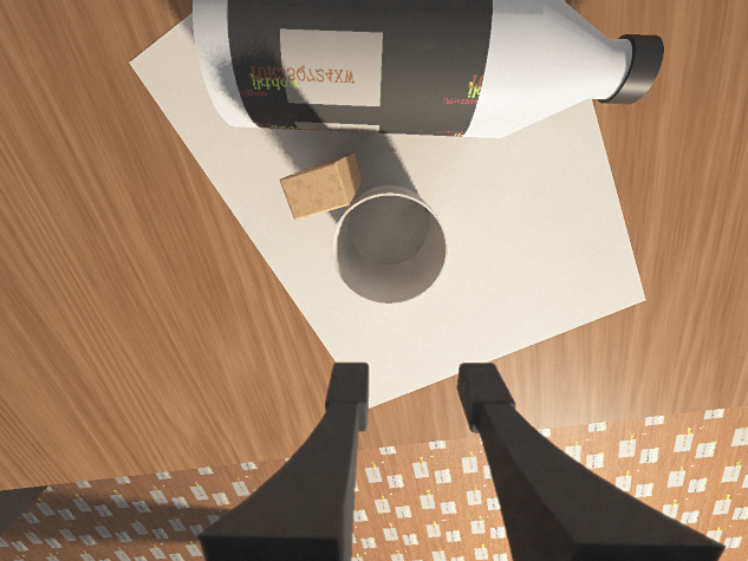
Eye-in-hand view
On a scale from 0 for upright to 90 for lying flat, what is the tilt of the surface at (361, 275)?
Around 3 deg.

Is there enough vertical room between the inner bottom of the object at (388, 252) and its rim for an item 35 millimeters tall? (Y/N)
Y.

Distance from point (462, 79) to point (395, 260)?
Around 127 millimeters.

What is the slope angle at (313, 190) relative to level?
Around 0 deg.

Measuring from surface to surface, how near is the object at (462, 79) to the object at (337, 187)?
Around 12 millimeters.

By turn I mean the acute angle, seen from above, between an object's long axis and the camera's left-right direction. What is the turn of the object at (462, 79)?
Around 3 deg.

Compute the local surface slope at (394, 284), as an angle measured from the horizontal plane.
Around 87 deg.

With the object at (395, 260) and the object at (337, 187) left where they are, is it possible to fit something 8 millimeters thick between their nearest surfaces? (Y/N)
N.

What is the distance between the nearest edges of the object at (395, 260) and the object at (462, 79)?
Around 29 millimeters.

